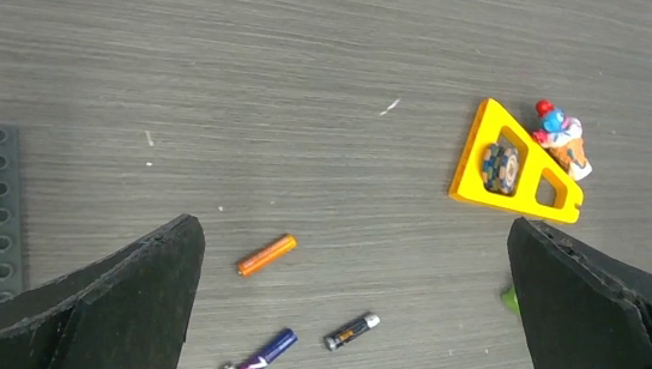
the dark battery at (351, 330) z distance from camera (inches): 15
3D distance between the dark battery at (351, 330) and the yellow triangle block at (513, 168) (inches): 8
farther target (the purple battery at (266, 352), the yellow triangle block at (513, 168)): yellow triangle block
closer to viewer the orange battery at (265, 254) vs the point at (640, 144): orange battery at (265, 254)
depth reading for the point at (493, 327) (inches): 17
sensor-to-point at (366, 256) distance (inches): 16
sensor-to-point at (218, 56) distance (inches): 15
